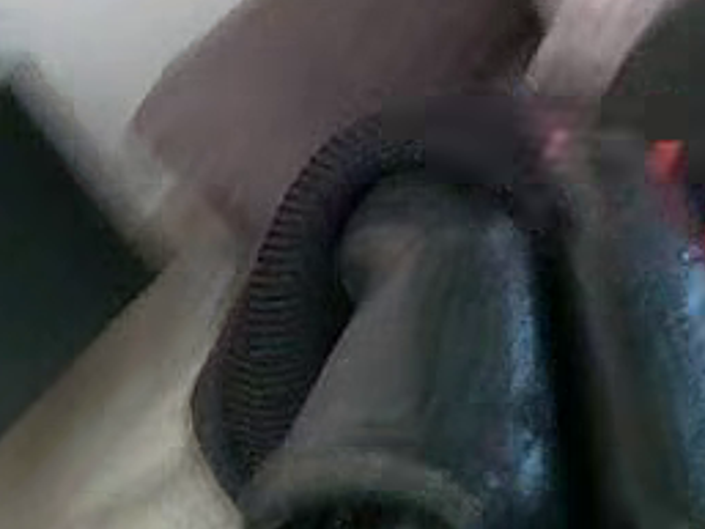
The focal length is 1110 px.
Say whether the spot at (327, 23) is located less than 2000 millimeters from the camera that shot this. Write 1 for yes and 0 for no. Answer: 1
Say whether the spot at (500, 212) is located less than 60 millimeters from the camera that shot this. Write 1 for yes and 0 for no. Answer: 0
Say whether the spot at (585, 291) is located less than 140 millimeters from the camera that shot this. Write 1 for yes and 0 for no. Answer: 1
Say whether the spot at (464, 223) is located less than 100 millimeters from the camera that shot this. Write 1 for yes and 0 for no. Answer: 1
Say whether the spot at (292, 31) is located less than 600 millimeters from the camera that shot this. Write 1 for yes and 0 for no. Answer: 0
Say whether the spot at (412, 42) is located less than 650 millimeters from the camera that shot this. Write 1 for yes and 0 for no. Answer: 0
